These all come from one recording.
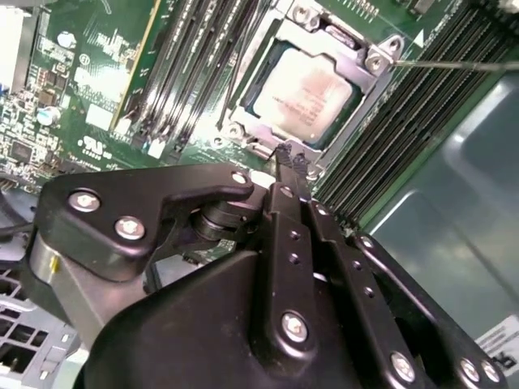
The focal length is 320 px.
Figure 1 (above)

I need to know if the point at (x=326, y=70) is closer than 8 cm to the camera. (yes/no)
no

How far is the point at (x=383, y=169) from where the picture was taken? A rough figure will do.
I'd say 20 cm.

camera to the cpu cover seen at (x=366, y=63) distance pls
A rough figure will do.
Around 17 cm.

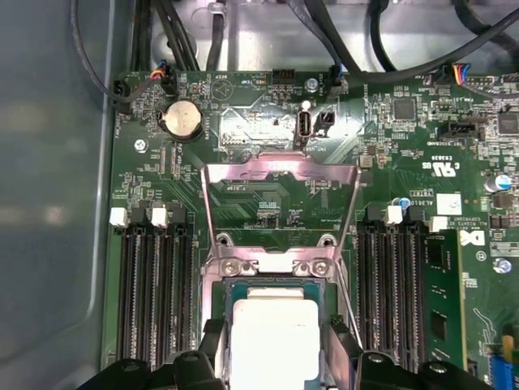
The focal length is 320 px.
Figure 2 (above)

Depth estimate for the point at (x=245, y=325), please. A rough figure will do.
I'd estimate 15 cm.

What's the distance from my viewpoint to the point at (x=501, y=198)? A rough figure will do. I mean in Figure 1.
Roughly 15 cm.

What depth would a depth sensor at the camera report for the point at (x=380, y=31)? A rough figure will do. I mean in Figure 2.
It's roughly 20 cm from the lens.

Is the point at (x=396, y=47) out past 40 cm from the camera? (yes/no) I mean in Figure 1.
no

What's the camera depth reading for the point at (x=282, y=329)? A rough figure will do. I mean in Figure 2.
Its depth is about 15 cm.

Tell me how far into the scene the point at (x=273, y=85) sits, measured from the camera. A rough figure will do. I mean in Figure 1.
Estimated at 17 cm.

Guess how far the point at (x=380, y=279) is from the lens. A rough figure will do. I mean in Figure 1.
11 cm.

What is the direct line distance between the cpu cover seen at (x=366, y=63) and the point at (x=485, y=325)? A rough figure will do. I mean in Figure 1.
Somewhere around 13 cm.

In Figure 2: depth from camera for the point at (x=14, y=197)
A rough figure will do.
I'd say 11 cm.

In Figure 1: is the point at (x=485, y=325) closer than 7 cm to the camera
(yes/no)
no

